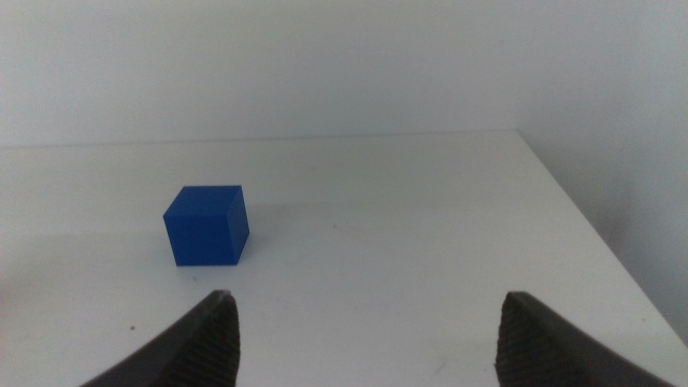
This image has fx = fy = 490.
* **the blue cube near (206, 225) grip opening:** 7 cm
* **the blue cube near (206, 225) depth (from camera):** 39 cm
